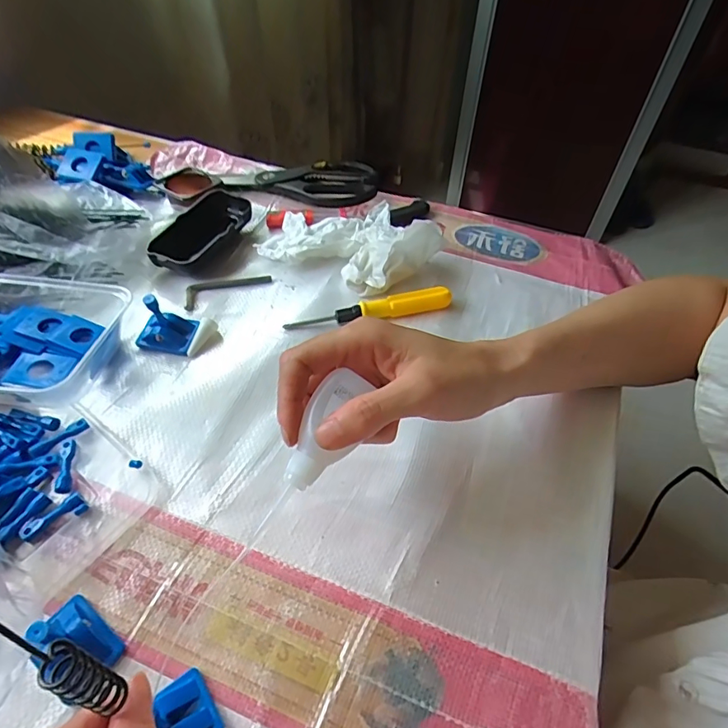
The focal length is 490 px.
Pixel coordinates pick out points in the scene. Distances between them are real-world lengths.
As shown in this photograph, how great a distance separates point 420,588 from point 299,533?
3.16 inches

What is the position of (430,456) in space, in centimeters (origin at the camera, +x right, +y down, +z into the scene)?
(4.6, 6.4, 33.6)

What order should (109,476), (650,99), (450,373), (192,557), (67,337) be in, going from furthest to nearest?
(650,99), (67,337), (109,476), (192,557), (450,373)

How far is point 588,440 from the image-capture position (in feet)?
1.161

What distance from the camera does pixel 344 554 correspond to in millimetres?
296

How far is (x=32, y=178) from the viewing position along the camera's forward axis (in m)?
0.401

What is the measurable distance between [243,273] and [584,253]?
338 millimetres

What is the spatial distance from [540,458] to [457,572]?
108 mm

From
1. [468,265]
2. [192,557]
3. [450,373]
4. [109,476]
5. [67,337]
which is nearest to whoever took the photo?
[450,373]

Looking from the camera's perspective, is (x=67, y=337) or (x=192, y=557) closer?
(x=192, y=557)

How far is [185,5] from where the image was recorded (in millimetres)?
912

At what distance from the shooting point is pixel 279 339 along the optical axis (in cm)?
39.8

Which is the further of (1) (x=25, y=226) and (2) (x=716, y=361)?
(1) (x=25, y=226)

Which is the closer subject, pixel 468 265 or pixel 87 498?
pixel 87 498

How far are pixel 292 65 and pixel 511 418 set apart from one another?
1165 mm

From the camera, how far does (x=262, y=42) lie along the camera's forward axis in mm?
1063

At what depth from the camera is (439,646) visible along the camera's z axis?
0.262 metres

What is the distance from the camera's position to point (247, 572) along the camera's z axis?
288 mm

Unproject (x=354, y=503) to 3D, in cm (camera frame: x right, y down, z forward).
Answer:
(-0.6, 9.1, 31.8)

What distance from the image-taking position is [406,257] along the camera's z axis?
44.8 centimetres

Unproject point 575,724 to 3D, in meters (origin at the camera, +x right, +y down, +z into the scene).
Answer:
(0.106, 0.181, 0.242)

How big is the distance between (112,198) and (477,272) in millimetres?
363

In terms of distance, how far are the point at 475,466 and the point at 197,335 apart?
24.1cm
